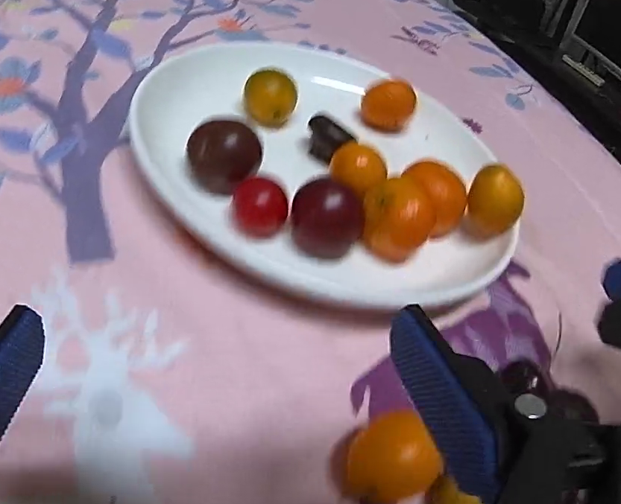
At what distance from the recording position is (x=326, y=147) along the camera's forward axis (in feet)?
0.929

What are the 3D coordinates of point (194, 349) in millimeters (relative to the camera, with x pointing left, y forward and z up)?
(48, 192, -43)

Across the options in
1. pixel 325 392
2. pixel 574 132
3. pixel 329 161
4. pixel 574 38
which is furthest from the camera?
pixel 574 38

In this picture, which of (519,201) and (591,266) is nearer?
(519,201)

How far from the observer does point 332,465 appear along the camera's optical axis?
0.179 metres

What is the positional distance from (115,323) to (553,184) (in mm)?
377

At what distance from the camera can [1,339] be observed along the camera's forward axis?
0.269ft

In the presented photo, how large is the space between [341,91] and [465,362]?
0.309m

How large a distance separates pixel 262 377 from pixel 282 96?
188mm

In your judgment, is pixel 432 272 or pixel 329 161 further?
pixel 329 161

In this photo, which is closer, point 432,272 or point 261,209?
point 261,209

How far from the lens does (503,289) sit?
0.900 ft

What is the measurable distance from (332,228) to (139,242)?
0.313 ft

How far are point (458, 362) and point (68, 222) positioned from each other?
0.198 metres

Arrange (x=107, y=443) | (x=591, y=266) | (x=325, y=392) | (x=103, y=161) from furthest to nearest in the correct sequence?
(x=591, y=266), (x=103, y=161), (x=325, y=392), (x=107, y=443)

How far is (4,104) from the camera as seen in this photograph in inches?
9.86

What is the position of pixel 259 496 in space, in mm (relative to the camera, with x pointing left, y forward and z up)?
(15, 161, -96)

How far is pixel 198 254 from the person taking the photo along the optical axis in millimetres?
221

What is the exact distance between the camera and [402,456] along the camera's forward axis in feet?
0.512

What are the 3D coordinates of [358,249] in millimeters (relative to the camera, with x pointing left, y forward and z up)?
(-26, 254, 1)

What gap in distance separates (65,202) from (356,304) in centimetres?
15.8

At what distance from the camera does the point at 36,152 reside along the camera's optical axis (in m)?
0.234

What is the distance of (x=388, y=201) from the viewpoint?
0.235 m
